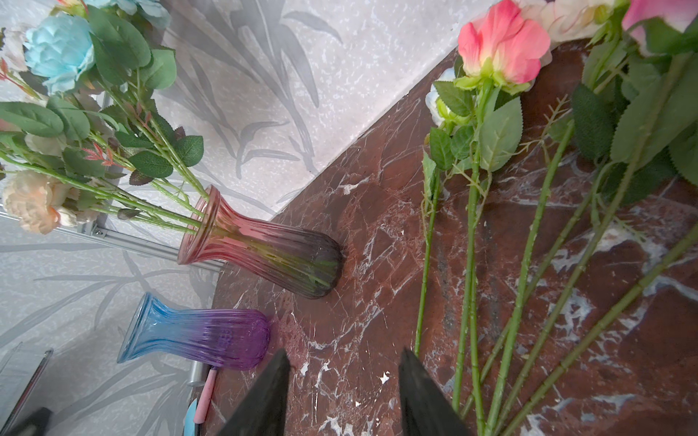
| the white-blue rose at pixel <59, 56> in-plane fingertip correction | left: 24cm, then up: 11cm |
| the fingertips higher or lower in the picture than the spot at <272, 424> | higher |
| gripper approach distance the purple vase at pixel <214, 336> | 24cm |
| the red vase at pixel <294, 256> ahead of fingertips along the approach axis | 23cm |
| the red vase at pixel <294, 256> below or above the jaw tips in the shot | above |
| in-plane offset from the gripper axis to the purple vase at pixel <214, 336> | left: 23cm, then down: 29cm |
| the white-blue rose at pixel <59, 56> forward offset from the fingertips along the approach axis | 18cm |
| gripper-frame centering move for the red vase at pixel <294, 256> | left: 7cm, then down: 12cm |
